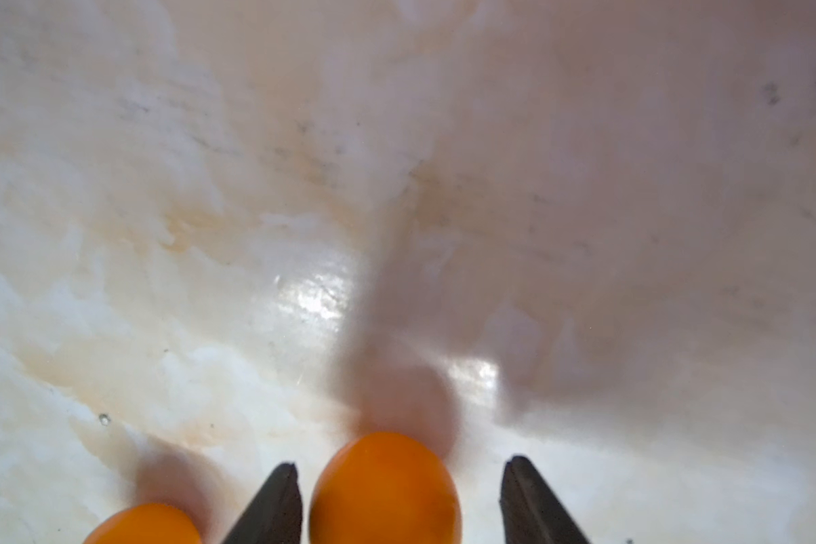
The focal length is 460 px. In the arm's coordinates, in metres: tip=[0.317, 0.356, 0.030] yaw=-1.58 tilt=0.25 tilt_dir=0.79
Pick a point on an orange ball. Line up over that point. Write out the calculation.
Orange ball: at (385, 502)
Going straight down, the gripper lands at: (397, 486)
Error right in the picture ≈ -0.001 m
Error up in the picture ≈ 0.002 m
Picture right, in the arm's axes = (cos(yaw), sin(yaw)) = (cos(-1.58), sin(-1.58)) = (-0.009, -1.000)
Picture up, in the arm's axes = (-sin(yaw), cos(yaw)) = (1.000, -0.009)
Move = error right × picture right + error up × picture up = -0.001 × (-0.009, -1.000) + 0.002 × (1.000, -0.009) = (0.002, 0.001) m
Goal = tip + move = (0.317, 0.356) + (0.002, 0.001) = (0.319, 0.357) m
Distance to move = √(0.002² + 0.001²) = 0.002 m
Lined up before moving (within 0.02 m)? 0.002 < 0.02, so yes
